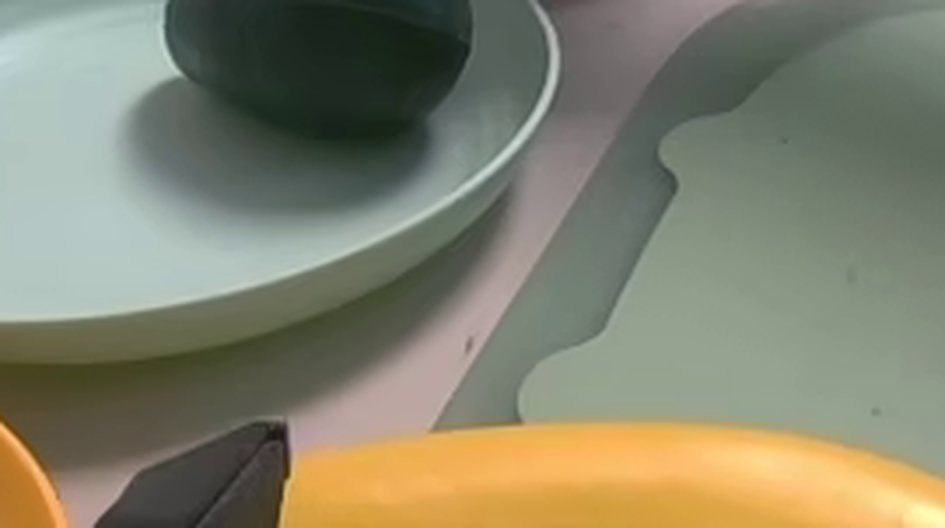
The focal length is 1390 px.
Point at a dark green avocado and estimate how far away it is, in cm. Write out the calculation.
Position in the image: (327, 22)
Opposite edges: (166, 20), (470, 20)
Span in the image = 470 - 166 = 304 px
Actual span ≈ 7.3 cm
Depth = focal length * actual span / span in the image = 1390 * 7.3 / 304 = 33.4 cm
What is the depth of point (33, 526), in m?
0.220
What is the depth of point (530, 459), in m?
0.200
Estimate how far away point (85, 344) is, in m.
0.261
